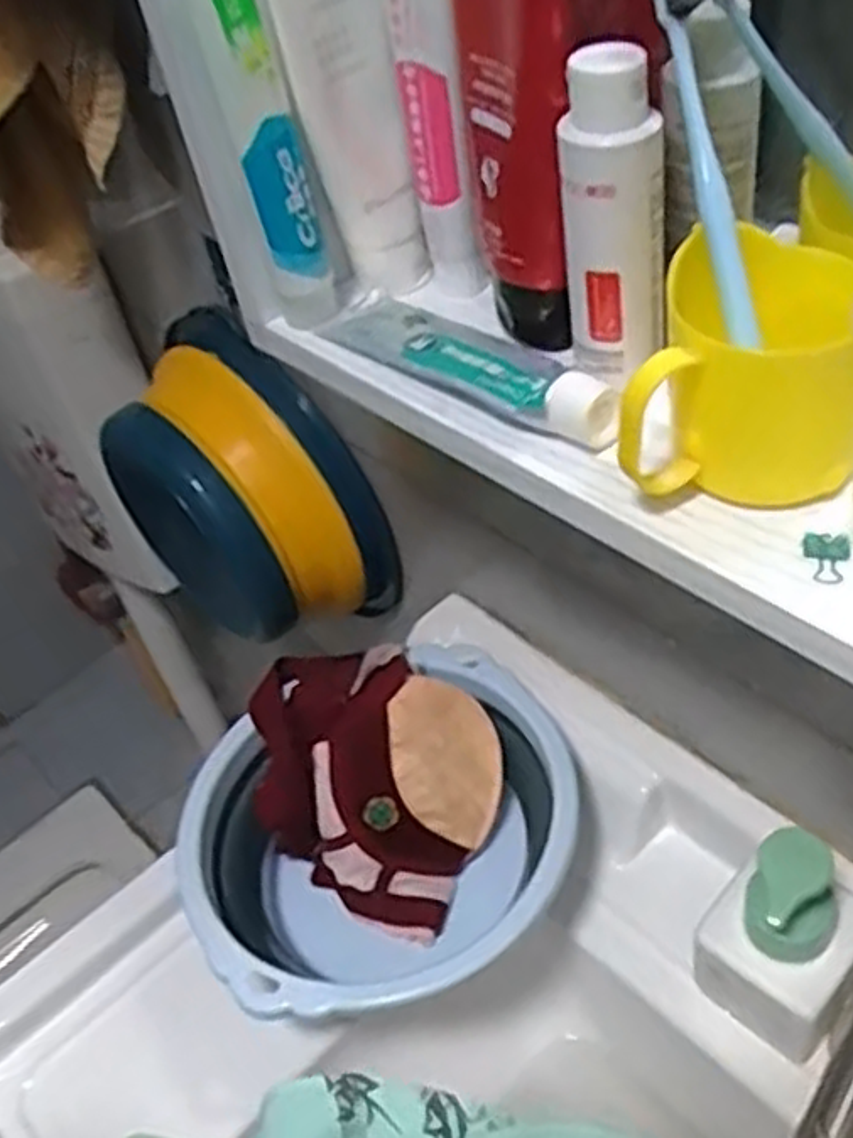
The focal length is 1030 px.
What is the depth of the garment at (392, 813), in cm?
65.1
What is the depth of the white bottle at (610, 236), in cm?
38.7
